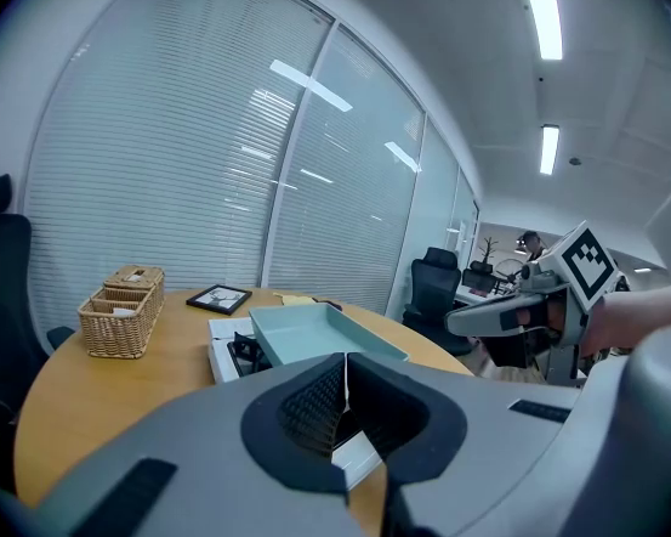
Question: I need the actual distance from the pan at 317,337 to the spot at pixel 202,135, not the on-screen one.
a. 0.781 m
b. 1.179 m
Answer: a

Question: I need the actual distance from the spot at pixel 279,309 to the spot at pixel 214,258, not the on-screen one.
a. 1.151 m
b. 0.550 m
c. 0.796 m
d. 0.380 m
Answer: b

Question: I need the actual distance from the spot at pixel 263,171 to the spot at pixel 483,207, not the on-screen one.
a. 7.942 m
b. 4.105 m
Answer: b

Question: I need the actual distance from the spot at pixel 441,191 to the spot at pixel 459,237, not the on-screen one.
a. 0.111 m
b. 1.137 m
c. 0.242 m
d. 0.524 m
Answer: b

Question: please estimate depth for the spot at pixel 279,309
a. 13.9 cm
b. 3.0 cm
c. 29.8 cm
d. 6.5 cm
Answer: c

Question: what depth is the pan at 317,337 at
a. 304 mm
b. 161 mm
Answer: a

